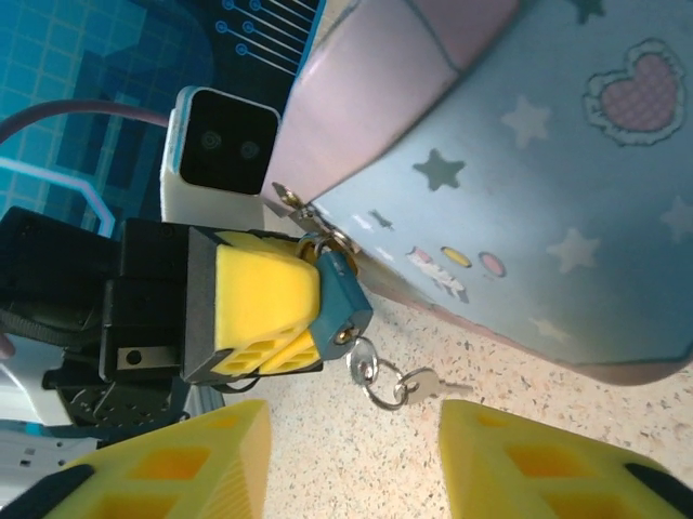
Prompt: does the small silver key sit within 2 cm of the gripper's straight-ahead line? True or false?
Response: true

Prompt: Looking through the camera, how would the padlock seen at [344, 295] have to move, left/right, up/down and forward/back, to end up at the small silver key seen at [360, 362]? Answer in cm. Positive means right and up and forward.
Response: 0.4, -1.9, 0.0

